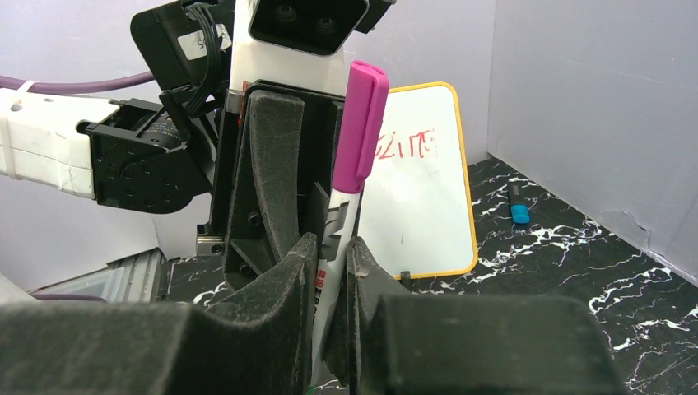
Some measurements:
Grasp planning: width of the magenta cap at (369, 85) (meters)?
About 0.012 m

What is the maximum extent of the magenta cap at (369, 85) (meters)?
About 0.038 m

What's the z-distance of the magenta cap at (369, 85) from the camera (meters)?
About 0.099 m

